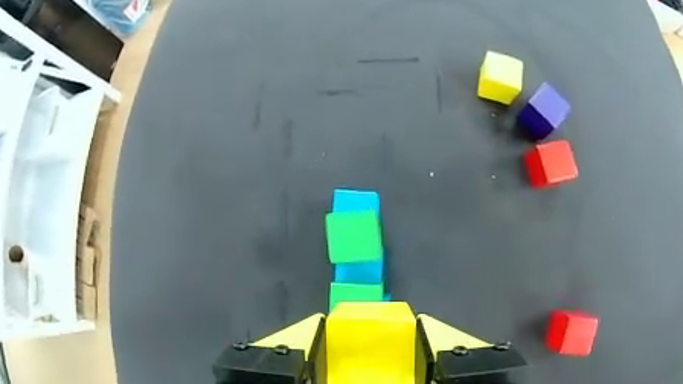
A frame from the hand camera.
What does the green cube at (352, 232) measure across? 3.2 cm.
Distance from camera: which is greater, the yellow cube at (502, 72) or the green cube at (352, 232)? The yellow cube.
